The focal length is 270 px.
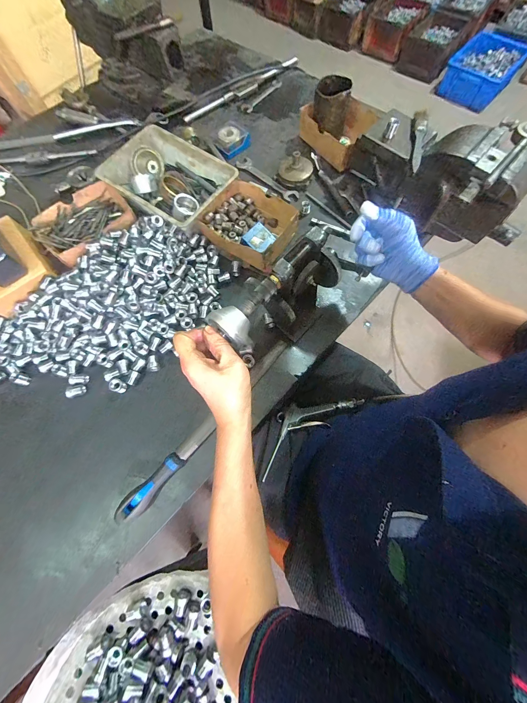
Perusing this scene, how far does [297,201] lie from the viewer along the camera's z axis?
0.595 m

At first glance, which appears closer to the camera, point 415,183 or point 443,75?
point 415,183

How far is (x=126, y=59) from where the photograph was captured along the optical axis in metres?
0.686

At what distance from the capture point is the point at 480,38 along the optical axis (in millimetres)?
1654

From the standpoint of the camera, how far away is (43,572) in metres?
0.383

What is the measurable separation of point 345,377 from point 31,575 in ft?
1.959

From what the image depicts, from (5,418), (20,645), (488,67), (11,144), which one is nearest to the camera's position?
(20,645)

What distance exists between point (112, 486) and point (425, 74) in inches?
105.89

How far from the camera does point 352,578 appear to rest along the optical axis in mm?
348

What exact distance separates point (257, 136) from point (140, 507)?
0.824 meters

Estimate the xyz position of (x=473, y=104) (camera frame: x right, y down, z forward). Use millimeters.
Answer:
(1324, -1554, 1692)

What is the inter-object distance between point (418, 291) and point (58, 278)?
62.2cm

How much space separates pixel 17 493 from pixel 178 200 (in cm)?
57.6

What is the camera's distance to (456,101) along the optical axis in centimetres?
169.0

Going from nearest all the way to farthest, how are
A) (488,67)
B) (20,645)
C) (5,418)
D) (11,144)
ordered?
(20,645) < (5,418) < (11,144) < (488,67)

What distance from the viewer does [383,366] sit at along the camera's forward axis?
3.706 feet

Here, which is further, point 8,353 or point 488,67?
point 488,67

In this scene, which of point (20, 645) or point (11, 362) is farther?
point (11, 362)

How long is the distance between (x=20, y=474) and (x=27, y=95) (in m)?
1.983

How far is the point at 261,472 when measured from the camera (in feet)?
1.728

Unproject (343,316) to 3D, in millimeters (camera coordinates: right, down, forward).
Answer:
(149, -65, 500)

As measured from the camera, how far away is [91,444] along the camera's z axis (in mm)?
441

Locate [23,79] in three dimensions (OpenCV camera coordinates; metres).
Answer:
(-1.226, -1.391, 1.373)
